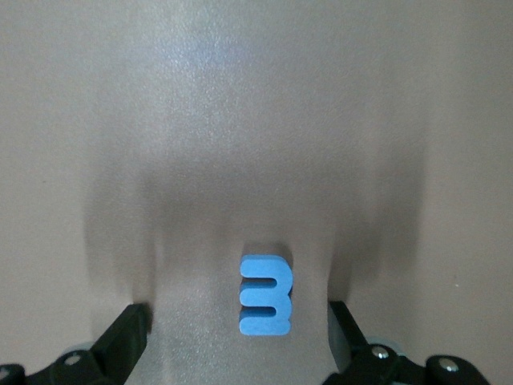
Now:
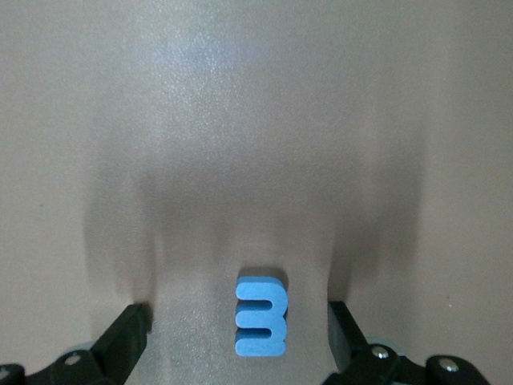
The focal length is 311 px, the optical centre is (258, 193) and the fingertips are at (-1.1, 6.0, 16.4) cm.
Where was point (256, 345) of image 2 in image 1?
[260, 323]
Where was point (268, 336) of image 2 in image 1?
[272, 314]
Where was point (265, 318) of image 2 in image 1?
[270, 296]
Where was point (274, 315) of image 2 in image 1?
[279, 293]
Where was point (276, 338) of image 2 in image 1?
[281, 316]
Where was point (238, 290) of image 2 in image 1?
[242, 268]
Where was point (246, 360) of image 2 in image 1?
[250, 340]
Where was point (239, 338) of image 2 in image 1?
[243, 316]
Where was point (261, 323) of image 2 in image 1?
[266, 301]
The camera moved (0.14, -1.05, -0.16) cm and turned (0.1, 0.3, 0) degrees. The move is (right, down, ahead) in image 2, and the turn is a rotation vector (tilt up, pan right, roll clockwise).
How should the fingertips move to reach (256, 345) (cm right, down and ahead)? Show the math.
Match in image 1: (260, 323)
Lens distortion: small
With the camera's turn undone = (260, 323) rotated by (-0.1, -0.3, 0) degrees = (258, 324)
Disparity in y = 324 - 345 = -21 px
Pixels from centre = 324 - 193 = 131 px
Depth = (focal length * move down - pixels from centre * move ahead) / disparity = (311 * (-1.05) - 131 * (-0.16)) / (-21) = (-326.55 - (-20.96)) / (-21) = -305.59 / (-21) = 14.6 cm
Right of the camera = (x - centre x) * depth / focal length = (256 - 258) * 14.6 / 311 = -0.1 cm
Down from the camera = (y - centre y) * depth / focal length = (345 - 193) * 14.6 / 311 = 7.1 cm
From the fingertips = (right, down, depth) - fingertips = (-0.1, 7.1, 14.6) - (-1.1, 6.0, 16.4) = (1.0, 1.1, -1.8) cm
Between the fingers? yes
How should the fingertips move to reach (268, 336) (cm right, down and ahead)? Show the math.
Match in image 1: (272, 314)
Lens distortion: small
With the camera's turn undone = (272, 314) rotated by (-0.1, -0.3, 0) degrees = (270, 315)
Disparity in y = 315 - 336 = -21 px
Pixels from centre = 315 - 193 = 122 px
Depth = (focal length * move down - pixels from centre * move ahead) / disparity = (311 * (-1.05) - 122 * (-0.16)) / (-21) = (-326.55 - (-19.52)) / (-21) = -307.03 / (-21) = 14.6 cm
Right of the camera = (x - centre x) * depth / focal length = (268 - 258) * 14.6 / 311 = 0.5 cm
Down from the camera = (y - centre y) * depth / focal length = (336 - 193) * 14.6 / 311 = 6.7 cm
From the fingertips = (right, down, depth) - fingertips = (0.5, 6.7, 14.6) - (-1.1, 6.0, 16.4) = (1.6, 0.7, -1.8) cm
Between the fingers? yes
